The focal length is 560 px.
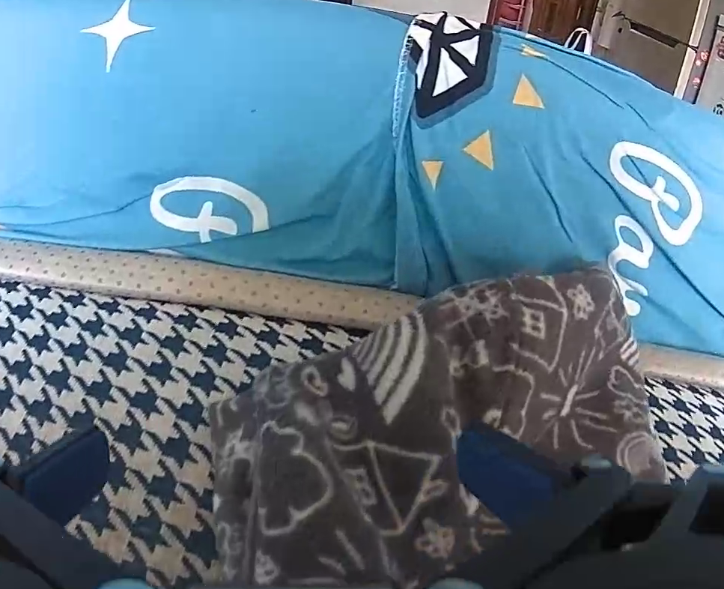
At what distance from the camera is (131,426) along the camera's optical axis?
9.89 inches

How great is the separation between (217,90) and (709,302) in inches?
14.80

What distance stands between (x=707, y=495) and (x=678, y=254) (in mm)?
322

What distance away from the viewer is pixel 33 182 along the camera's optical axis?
1.073 ft

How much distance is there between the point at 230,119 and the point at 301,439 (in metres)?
0.21

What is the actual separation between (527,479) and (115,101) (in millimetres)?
322

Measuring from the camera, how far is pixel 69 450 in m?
0.11

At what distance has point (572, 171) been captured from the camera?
0.33m

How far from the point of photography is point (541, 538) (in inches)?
2.94

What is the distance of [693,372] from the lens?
1.164ft

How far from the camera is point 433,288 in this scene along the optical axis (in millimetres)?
354

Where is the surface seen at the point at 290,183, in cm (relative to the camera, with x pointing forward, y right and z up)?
(33.1, -4.3, 6.7)

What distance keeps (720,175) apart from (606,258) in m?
0.11

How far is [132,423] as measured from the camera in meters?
0.25

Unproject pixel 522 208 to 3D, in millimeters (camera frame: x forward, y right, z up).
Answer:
(341, 102, 54)

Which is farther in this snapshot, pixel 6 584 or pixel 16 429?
pixel 16 429

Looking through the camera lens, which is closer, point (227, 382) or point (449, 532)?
point (449, 532)

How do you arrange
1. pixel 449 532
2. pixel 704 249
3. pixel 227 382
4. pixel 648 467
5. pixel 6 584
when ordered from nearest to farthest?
pixel 6 584 < pixel 449 532 < pixel 648 467 < pixel 227 382 < pixel 704 249

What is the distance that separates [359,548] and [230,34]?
28.9 centimetres

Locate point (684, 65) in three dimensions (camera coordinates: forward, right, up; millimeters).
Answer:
(1821, 1314, 894)

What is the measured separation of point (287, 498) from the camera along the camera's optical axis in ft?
0.57

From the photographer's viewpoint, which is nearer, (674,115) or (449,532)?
(449,532)

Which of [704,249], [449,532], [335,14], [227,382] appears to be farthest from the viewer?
[704,249]
